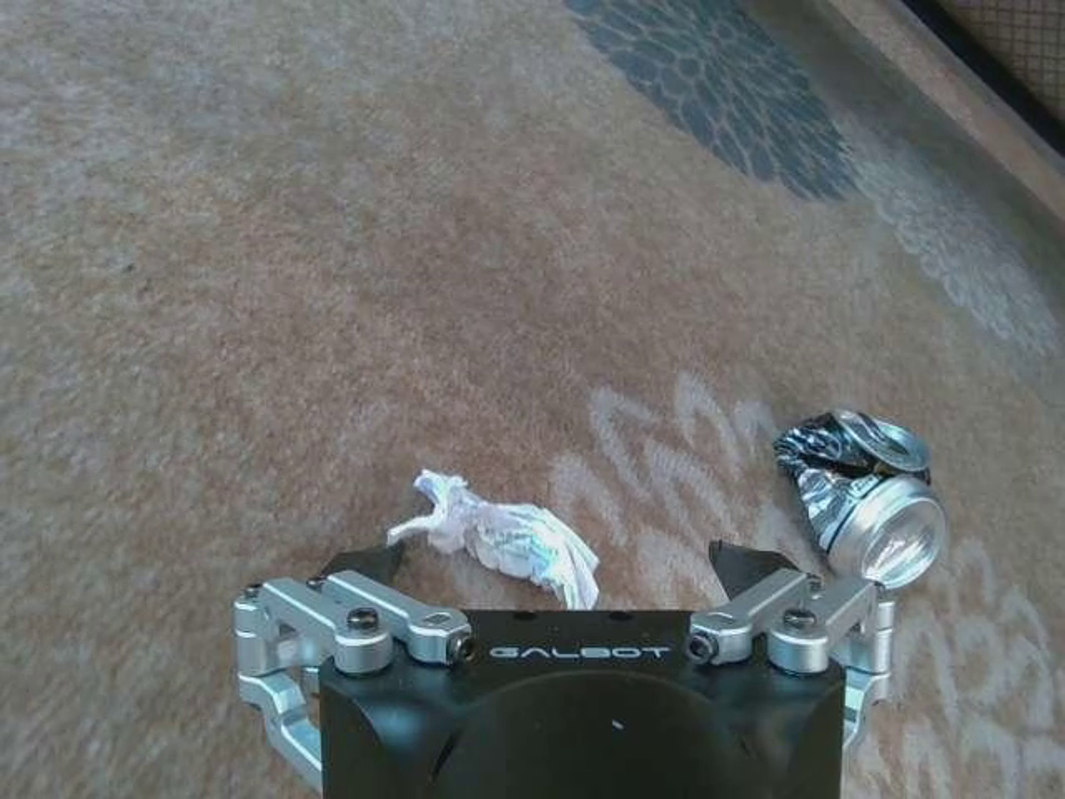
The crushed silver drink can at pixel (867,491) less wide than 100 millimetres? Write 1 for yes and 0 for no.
1
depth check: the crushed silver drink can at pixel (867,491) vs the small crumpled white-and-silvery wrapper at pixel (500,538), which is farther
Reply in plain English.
The farther one is the crushed silver drink can.
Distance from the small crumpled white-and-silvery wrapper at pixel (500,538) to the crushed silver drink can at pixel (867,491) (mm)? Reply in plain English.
That's roughly 181 millimetres.
